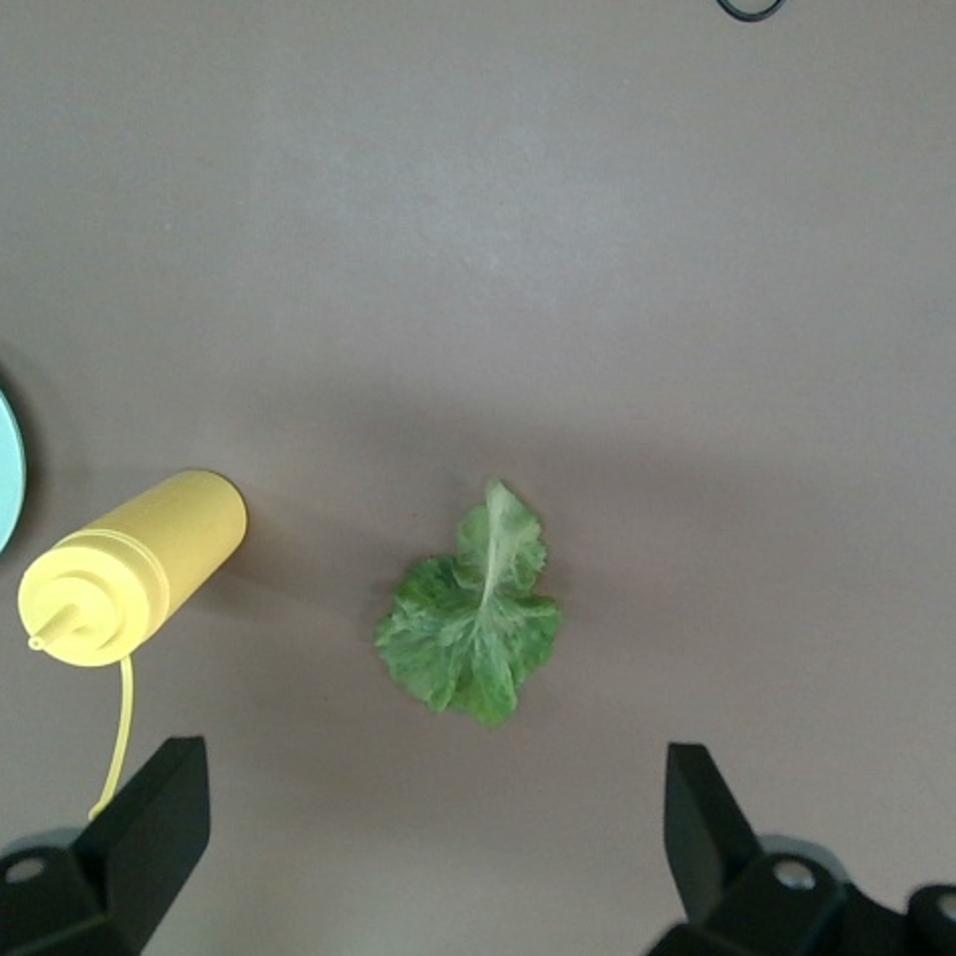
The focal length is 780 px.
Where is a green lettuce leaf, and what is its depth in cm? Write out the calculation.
Pixel: (473, 624)
Edges: (412, 694), (547, 547)
Apparent span = √((547 - 412)² + (694 - 547)²) = 200 px
Real span ≈ 14.0 cm
Depth = focal length × real span / apparent span = 780 × 14.0 / 200 = 54.6 cm
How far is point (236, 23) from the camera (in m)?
0.457
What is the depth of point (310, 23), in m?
0.457
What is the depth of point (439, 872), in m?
0.585
